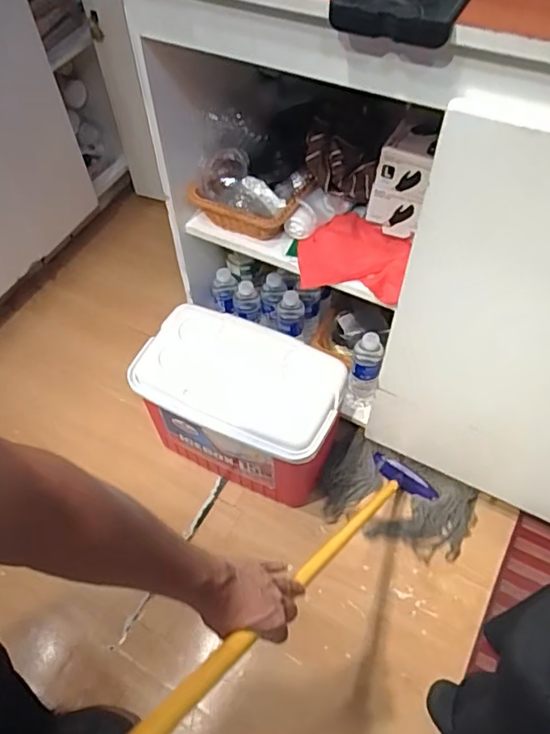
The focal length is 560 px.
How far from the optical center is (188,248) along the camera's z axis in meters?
1.177

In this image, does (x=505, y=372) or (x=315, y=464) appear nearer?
(x=505, y=372)

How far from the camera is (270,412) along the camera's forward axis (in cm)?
101.4

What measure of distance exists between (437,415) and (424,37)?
2.194 feet

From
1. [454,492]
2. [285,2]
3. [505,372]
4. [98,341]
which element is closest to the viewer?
[285,2]

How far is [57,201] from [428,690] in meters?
1.469

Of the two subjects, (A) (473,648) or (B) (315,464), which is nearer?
(A) (473,648)

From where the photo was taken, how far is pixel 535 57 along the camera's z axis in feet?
1.892

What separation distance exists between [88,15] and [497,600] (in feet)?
5.481

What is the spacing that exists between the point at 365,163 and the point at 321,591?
815mm

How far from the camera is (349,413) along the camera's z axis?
49.53 inches

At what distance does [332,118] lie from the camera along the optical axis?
99.7cm

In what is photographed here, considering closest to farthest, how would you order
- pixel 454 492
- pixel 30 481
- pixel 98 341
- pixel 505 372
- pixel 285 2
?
pixel 30 481 < pixel 285 2 < pixel 505 372 < pixel 454 492 < pixel 98 341

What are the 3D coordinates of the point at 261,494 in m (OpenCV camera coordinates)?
(-0.031, 0.288, 1.254)

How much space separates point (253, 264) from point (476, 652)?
0.888 meters

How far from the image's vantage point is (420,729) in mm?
978

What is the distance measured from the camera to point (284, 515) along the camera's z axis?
4.054ft

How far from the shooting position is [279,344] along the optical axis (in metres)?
1.096

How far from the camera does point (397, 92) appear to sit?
68.2 cm

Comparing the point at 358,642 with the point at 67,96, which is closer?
the point at 358,642

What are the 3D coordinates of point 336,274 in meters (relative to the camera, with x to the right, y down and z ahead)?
(0.103, -0.154, 0.967)

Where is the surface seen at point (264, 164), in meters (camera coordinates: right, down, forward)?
(-0.021, -0.375, 1.070)

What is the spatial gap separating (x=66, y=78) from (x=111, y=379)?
0.909m
